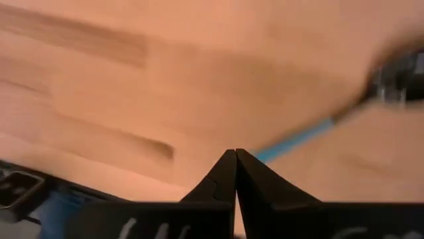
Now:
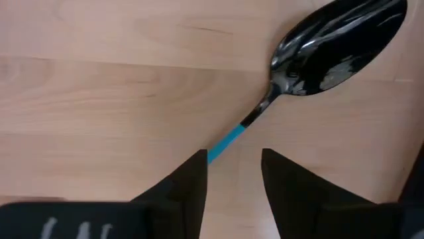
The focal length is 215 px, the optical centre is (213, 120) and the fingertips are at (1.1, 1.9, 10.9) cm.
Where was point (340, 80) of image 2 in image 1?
out of view
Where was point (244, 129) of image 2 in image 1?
[332, 127]
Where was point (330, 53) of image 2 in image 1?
out of view
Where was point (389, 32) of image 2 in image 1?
out of view
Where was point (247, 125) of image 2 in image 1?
[334, 122]
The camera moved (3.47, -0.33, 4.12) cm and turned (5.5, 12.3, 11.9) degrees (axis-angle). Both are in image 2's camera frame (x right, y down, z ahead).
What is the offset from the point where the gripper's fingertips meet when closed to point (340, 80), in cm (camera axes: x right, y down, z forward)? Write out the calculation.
In image 1: out of view, so can't triangulate
Depth by eye ≈ 11.4 cm
Right of the camera = (x - centre x) * depth / focal length = (340 - 213) * 11.4 / 215 = 6.7 cm
Down from the camera = (y - centre y) * depth / focal length = (80 - 120) * 11.4 / 215 = -2.1 cm
Offset = (right, down, depth) - fingertips = (6.7, -2.1, 11.4) - (1.1, 1.9, 10.9) = (5.6, -4.0, 0.5) cm
Would closing now pinch that exact spot? no
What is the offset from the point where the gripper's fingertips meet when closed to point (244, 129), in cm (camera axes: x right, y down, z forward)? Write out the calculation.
In image 1: (332, 127)
Lens distortion: small
Without the rotation = (332, 127) rotated by (-5.5, -12.3, -11.9) degrees = (279, 128)
Disparity in x = 279 - 244 = 35 px
Pixels from centre = 279 - 213 = 66 px
Depth = (focal length * move right - pixels from centre * move ahead) / disparity = (215 * 3.47 - 66 * 4.12) / 35 = (746.05 - 271.92) / 35 = 474.13 / 35 = 13.5 cm
Right of the camera = (x - centre x) * depth / focal length = (244 - 213) * 13.5 / 215 = 1.9 cm
Down from the camera = (y - centre y) * depth / focal length = (129 - 120) * 13.5 / 215 = 0.6 cm
Offset = (right, down, depth) - fingertips = (1.9, 0.6, 13.5) - (1.1, 1.9, 10.9) = (0.8, -1.3, 2.6) cm
Would closing now pinch that exact spot? no
